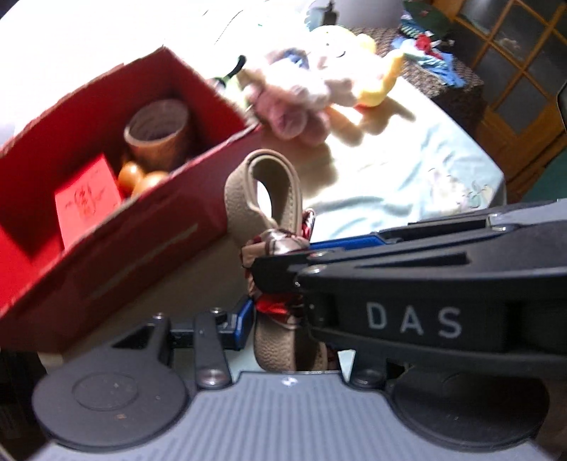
Camera distance of the spot at column 184, row 294? 245mm
Say whether the spot at column 389, row 85 sits closer to the lens than the spot at column 129, row 86 does. No
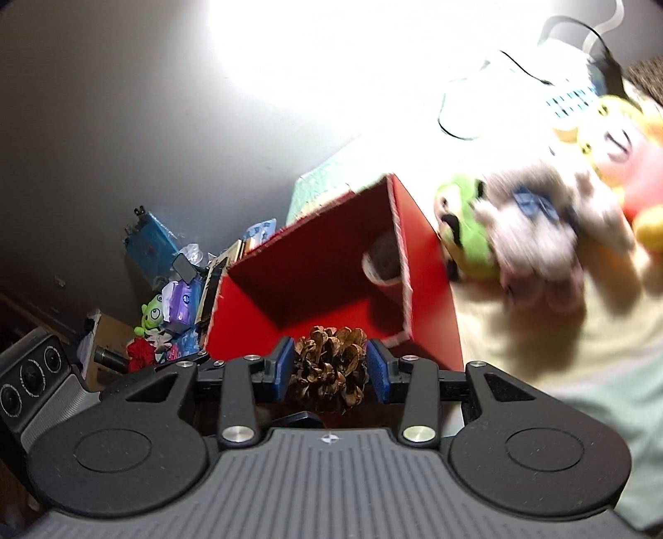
Camera distance of the spot at column 180, row 340? 815mm
Say whether the spot at column 202, row 469 sits closer to the lens than the spot at column 117, row 152 does. Yes
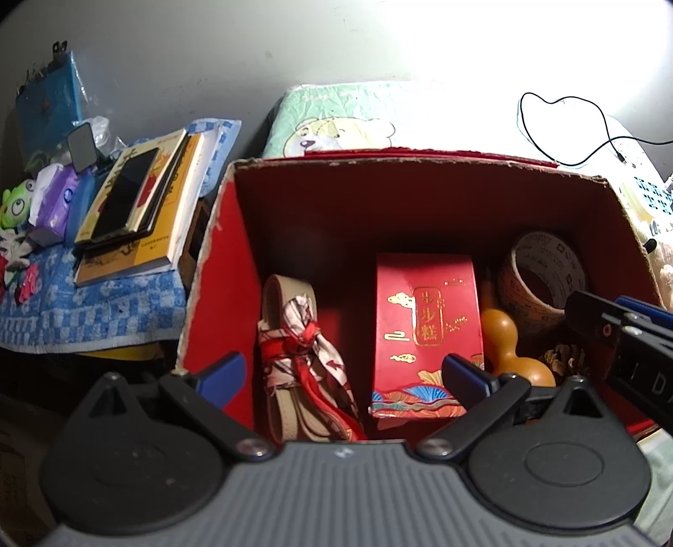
Camera distance of the spot at column 198, row 303? 150mm
Say whether the spot at column 118, row 104 sits closer to the lens than the spot at column 353, row 168 does. No
